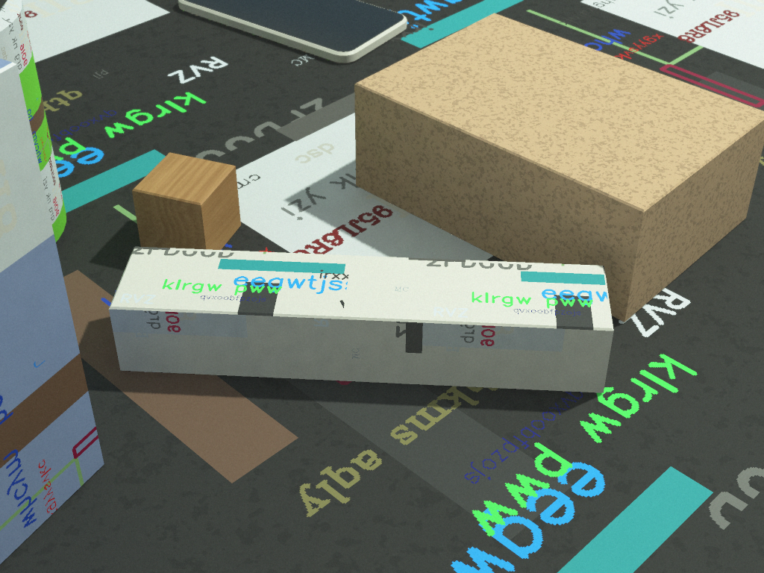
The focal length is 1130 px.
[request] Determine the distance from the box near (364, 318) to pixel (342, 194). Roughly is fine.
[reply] roughly 152 mm
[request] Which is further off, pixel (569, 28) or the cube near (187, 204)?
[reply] pixel (569, 28)
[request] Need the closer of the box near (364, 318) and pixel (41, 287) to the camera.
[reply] pixel (41, 287)
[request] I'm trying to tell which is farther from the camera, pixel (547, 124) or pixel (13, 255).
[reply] pixel (547, 124)
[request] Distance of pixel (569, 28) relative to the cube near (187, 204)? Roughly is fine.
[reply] roughly 346 mm
